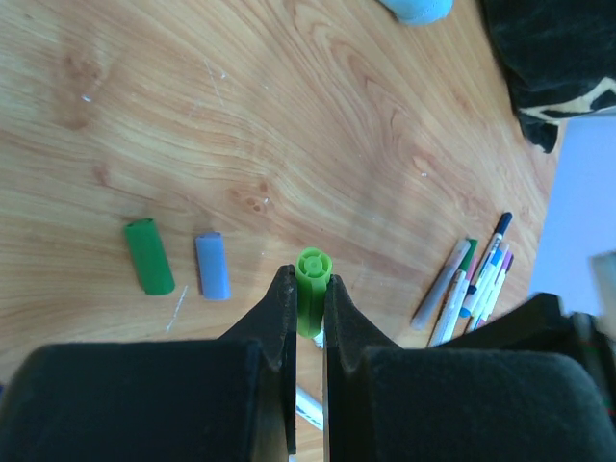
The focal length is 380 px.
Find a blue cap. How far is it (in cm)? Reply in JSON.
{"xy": [210, 245], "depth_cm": 16.8}
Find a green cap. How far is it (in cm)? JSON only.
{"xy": [313, 267], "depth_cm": 12.5}
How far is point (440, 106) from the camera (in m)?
0.33
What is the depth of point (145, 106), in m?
0.15
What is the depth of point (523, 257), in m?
0.64
